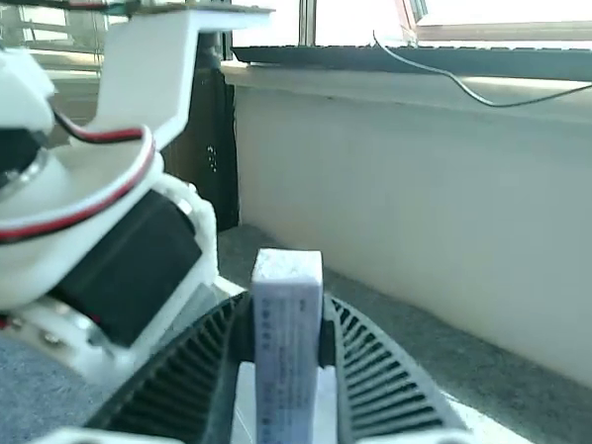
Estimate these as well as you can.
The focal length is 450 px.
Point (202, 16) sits 122 mm from the camera.
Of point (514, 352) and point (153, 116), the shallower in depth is point (153, 116).
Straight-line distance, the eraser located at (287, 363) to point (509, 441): 323 mm.
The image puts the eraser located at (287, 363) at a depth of 119 mm.
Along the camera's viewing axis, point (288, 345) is 117 mm out.
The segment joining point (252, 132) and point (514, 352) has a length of 493 mm.
